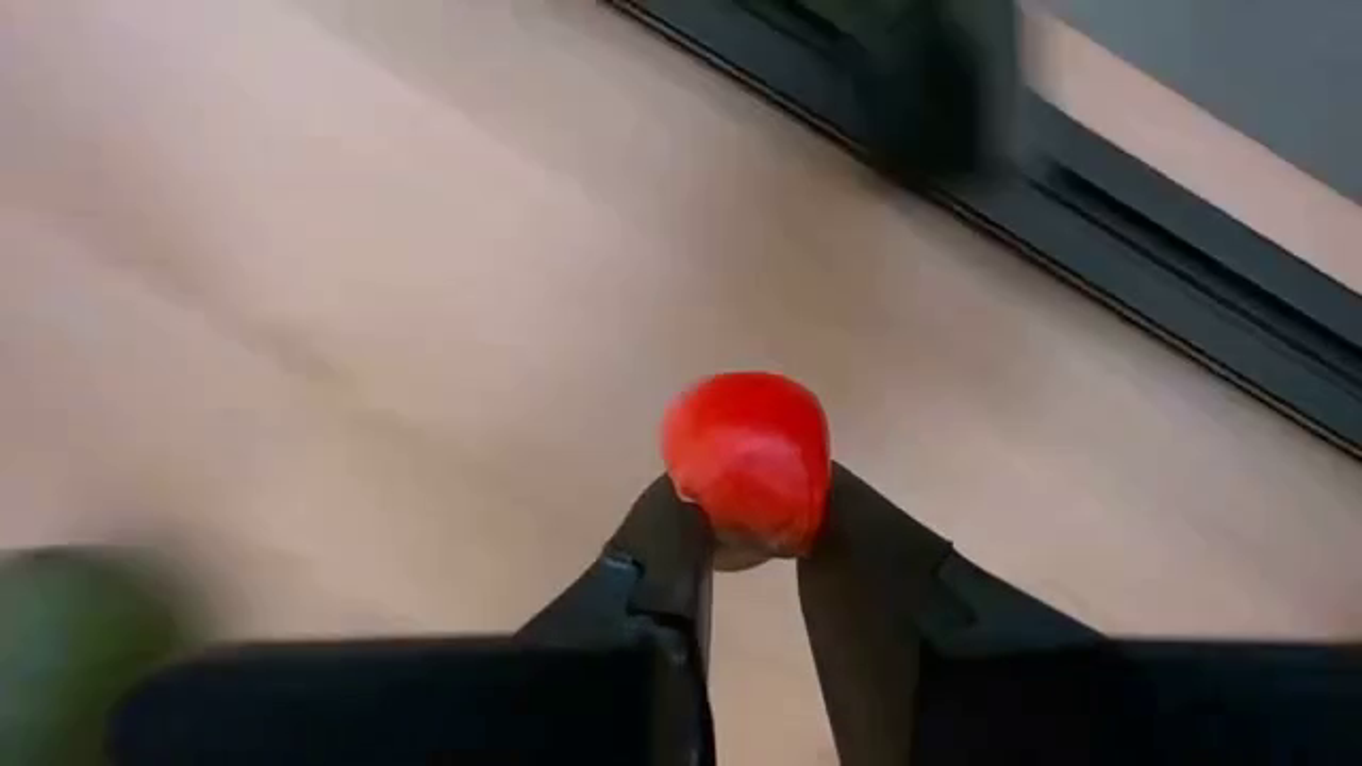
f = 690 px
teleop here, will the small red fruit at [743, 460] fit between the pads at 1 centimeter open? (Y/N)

N.

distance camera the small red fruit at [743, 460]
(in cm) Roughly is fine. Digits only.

9

